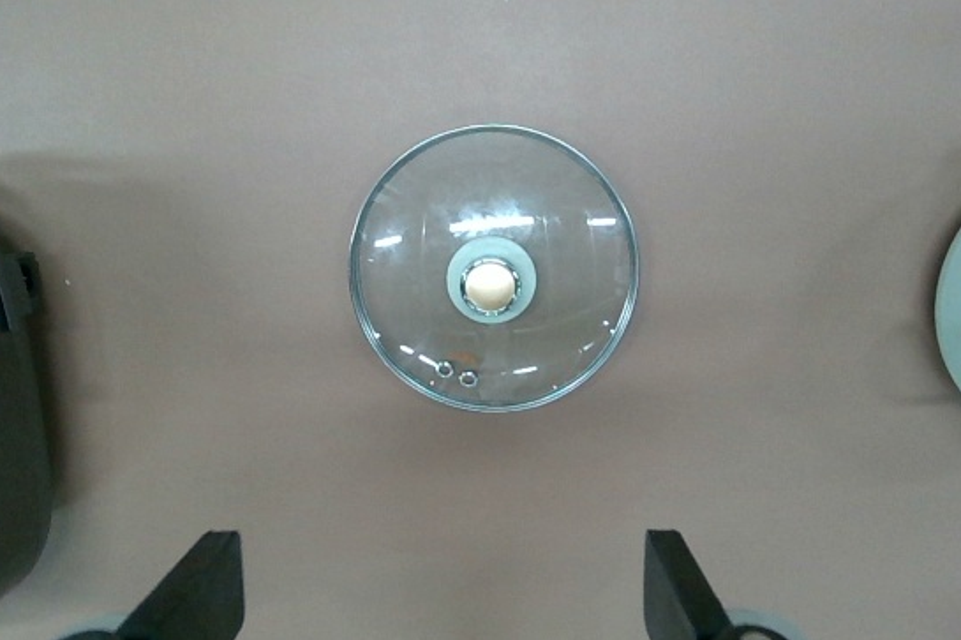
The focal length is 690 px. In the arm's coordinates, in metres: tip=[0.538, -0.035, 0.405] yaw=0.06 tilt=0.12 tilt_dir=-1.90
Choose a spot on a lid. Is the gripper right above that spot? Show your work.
Lid: pixel (496, 263)
Where the gripper would land: (497, 274)
Error right in the image ≈ -0.001 m
Error up in the image ≈ 0.008 m
Image right, in the arm's axes = (cos(yaw), sin(yaw)) = (cos(0.06), sin(0.06)) = (0.998, 0.060)
Image up, in the arm's axes = (-sin(yaw), cos(yaw)) = (-0.060, 0.998)
Move = error right * image right + error up * image up = -0.001 * (0.998, 0.060) + 0.008 * (-0.060, 0.998) = (-0.001, 0.008) m
New position = tip + move = (0.538, -0.035) + (-0.001, 0.008) = (0.537, -0.027) m
Length of the move = sqrt((-0.001)^2 + 0.008^2) = 0.008 m
Lined up (within 0.02 m)? 0.008 < 0.02, so yes
